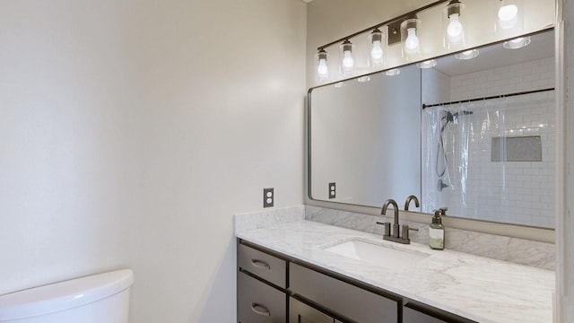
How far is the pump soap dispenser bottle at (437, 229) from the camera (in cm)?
143.7
